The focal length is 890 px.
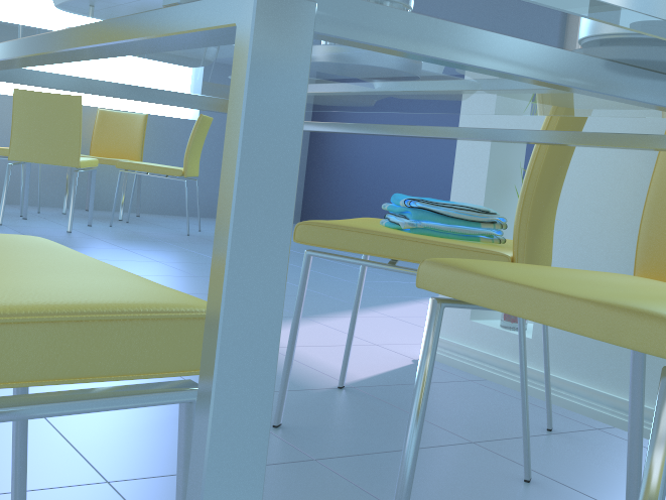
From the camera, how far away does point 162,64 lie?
1.03 m

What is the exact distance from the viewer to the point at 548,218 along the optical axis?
1.58 m

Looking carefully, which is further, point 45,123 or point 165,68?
point 45,123

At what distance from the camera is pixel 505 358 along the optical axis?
2206 millimetres

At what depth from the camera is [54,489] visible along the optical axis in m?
1.24

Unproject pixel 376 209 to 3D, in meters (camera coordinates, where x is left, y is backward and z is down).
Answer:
(-0.31, -6.31, -0.29)

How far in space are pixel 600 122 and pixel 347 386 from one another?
0.82 metres

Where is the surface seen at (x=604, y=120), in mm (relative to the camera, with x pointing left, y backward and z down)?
(-605, -1982, -289)

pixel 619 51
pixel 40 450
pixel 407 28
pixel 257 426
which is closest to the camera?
pixel 257 426

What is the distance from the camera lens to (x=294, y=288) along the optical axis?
3.45 meters

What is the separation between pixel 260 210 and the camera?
15.5 inches

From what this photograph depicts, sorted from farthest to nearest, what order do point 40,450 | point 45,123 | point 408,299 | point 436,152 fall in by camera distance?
1. point 436,152
2. point 45,123
3. point 408,299
4. point 40,450

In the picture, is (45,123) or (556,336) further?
(45,123)

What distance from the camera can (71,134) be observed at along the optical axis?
4543 mm

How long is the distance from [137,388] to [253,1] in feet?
0.95

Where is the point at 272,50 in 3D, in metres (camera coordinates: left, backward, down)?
(0.03, -0.39, -0.09)

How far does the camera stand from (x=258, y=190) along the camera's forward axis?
1.28ft

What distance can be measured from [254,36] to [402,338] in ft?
7.64

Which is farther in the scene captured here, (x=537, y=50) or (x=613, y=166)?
(x=613, y=166)

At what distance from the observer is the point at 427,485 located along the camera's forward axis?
143cm

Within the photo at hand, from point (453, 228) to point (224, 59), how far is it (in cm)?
78

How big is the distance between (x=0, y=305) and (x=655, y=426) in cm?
61

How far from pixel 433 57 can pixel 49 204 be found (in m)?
5.82
